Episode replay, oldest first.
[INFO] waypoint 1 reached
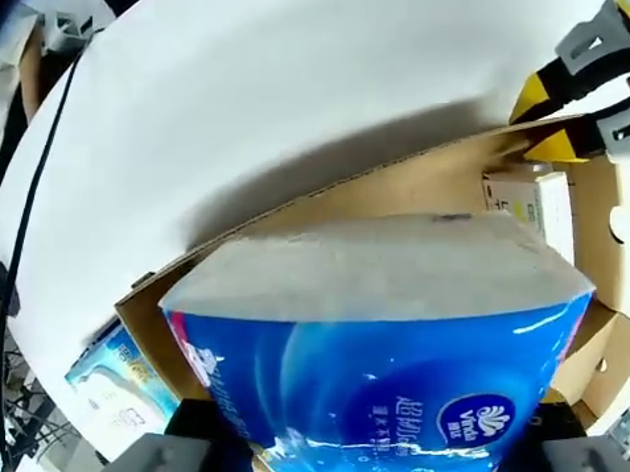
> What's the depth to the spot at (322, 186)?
About 19 centimeters.
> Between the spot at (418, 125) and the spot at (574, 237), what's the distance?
About 16 centimeters.
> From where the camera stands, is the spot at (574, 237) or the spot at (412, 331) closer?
The spot at (412, 331).
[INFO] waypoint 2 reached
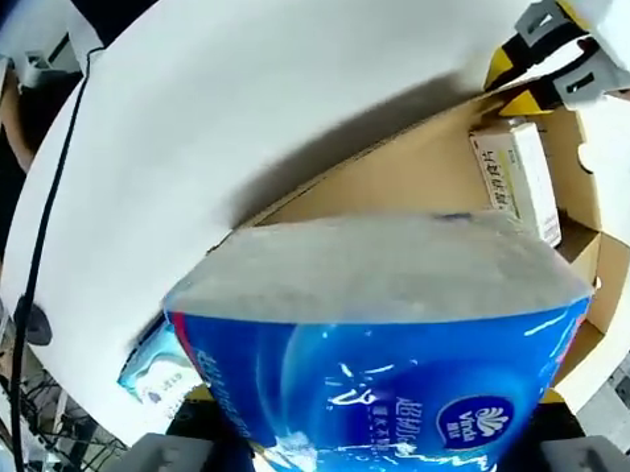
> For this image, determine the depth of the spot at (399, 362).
About 4 centimeters.
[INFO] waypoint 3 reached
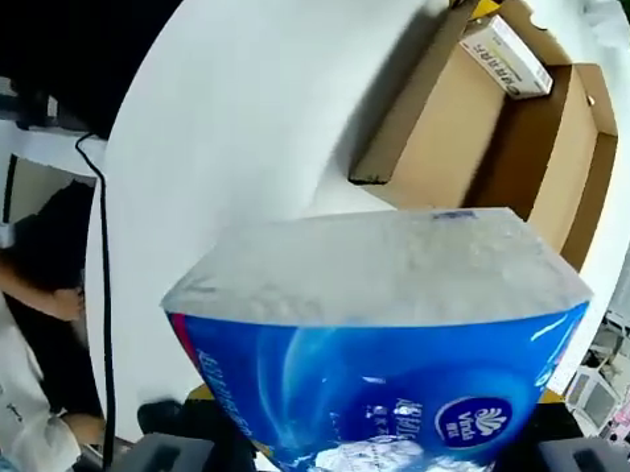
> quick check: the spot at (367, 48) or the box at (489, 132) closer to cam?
The spot at (367, 48).
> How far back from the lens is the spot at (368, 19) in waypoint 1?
About 16 centimeters.
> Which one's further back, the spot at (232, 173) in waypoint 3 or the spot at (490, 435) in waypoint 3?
The spot at (232, 173) in waypoint 3.
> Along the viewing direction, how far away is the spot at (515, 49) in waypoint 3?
About 20 centimeters.
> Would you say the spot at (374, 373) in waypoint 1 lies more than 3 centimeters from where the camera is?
Yes.
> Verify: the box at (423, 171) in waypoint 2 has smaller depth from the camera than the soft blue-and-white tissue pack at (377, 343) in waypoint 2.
No.
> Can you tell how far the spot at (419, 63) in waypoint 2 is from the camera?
About 20 centimeters.
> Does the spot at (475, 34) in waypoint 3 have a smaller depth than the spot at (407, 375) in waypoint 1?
No.
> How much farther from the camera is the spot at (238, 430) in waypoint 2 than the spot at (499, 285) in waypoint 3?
2 centimeters.
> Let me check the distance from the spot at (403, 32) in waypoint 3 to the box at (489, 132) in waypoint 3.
About 16 centimeters.
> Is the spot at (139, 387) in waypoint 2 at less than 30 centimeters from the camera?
Yes.
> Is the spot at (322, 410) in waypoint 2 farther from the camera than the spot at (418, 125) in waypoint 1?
No.
